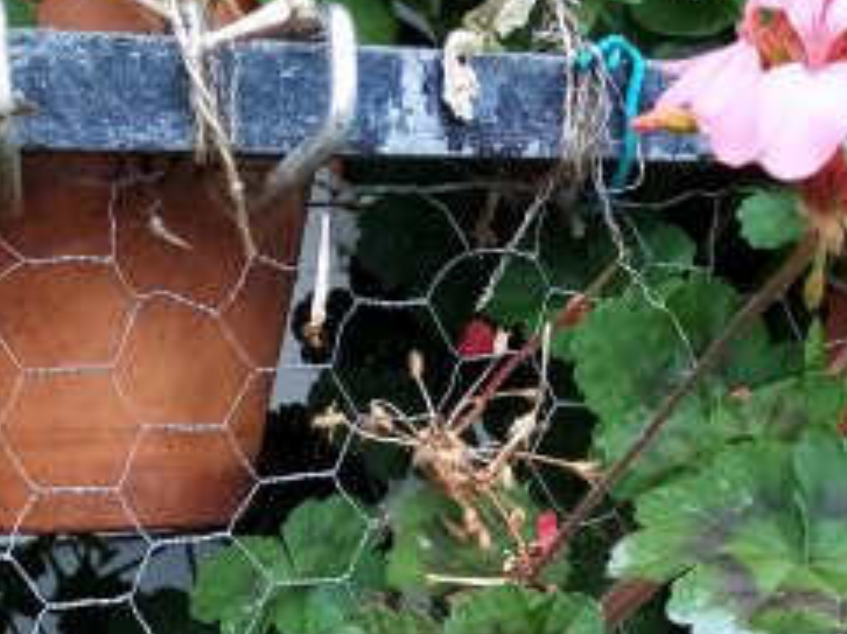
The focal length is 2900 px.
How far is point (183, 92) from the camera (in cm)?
82.4
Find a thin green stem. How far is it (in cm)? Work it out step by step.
Pixel: (677, 397)
Edge pixels: (523, 583), (813, 239)
Size in the image = sqrt((813 - 523)**2 + (583 - 239)**2) = 450 px
Real size ~ 13.4 cm
Depth = focal length * real size / size in the image = 2900 * 13.4 / 450 = 86.4 cm
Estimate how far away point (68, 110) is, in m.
0.812
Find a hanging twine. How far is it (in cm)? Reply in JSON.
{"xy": [565, 15], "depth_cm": 90.1}
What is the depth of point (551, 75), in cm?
88.6
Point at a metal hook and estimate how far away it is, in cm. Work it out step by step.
Pixel: (334, 120)
Edge pixels: (267, 204), (351, 19)
Size in the image = sqrt((351 - 267)**2 + (204 - 19)**2) = 203 px
Real size ~ 5.8 cm
Depth = focal length * real size / size in the image = 2900 * 5.8 / 203 = 82.9 cm
